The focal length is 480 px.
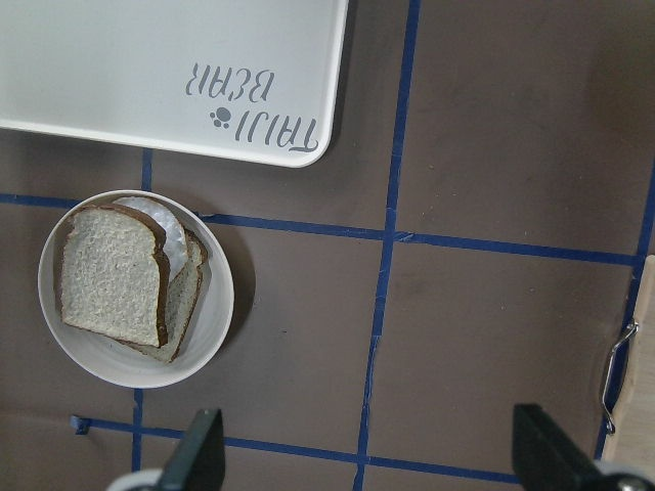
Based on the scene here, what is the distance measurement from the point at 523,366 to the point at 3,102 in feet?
1.91

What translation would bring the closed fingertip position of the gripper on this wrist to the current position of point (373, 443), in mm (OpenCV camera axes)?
(34, 149, 337)

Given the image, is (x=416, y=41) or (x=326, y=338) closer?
(x=416, y=41)

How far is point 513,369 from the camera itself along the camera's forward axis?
1.551 ft

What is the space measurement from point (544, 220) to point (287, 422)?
330mm

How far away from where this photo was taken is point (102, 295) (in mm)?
460

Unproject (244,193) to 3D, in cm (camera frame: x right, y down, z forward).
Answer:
(-8.4, -5.1, 46.9)

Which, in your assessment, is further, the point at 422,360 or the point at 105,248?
the point at 422,360

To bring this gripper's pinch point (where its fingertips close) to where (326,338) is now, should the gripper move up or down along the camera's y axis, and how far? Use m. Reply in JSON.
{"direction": "down", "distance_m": 0.037}

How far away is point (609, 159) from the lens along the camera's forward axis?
43.6cm

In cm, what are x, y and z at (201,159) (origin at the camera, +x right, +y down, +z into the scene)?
(-12.6, -8.5, 46.8)

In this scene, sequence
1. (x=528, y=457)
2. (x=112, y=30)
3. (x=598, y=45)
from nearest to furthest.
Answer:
(x=528, y=457) < (x=598, y=45) < (x=112, y=30)

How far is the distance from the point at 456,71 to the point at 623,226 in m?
0.21

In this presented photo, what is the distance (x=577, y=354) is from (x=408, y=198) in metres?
0.23

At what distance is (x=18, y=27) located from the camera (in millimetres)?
462

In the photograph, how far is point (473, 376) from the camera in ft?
1.57

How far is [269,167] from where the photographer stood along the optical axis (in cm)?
46.3

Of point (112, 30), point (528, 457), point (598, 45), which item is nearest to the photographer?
point (528, 457)

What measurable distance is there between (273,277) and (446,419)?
229 mm

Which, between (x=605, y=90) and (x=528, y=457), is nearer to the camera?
(x=528, y=457)

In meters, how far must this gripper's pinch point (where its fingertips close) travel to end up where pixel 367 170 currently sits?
0.32

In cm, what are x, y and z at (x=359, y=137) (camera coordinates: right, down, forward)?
(2.9, -10.3, 45.2)

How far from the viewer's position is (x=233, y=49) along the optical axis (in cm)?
44.8

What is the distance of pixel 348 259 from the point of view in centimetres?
47.0

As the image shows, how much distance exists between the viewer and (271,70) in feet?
1.47

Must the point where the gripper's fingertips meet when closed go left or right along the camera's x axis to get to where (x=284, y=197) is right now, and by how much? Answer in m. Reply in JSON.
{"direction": "left", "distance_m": 0.056}

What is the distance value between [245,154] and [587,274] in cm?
34.7
